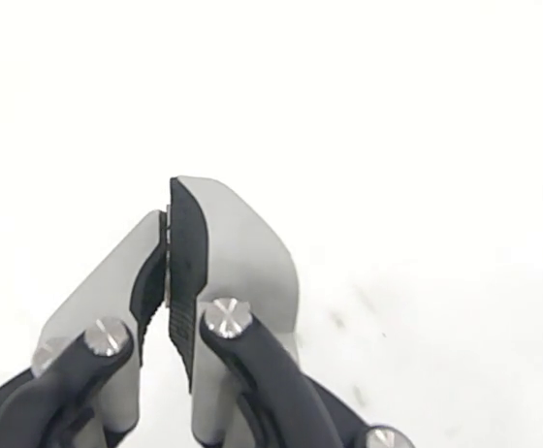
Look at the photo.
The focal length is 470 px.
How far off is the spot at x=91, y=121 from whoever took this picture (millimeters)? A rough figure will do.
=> 228 mm
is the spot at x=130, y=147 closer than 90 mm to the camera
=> no
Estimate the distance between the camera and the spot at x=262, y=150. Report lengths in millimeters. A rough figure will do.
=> 216 mm
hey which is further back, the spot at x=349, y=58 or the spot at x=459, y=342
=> the spot at x=349, y=58
